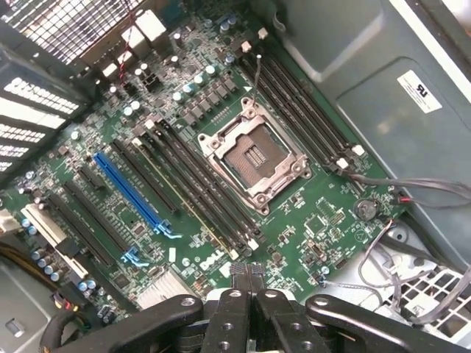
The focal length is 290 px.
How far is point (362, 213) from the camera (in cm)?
28.8
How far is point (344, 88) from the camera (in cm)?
25.2
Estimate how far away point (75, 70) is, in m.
0.255
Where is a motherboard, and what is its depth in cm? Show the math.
Pixel: (221, 170)
Edges: (88, 299), (318, 92)
Apparent span = sqrt((318 - 88)^2 + (299 - 92)^2) = 309 px
Actual span: about 30.7 cm
Depth = focal length * actual span / apparent span = 290 * 30.7 / 309 = 28.8 cm
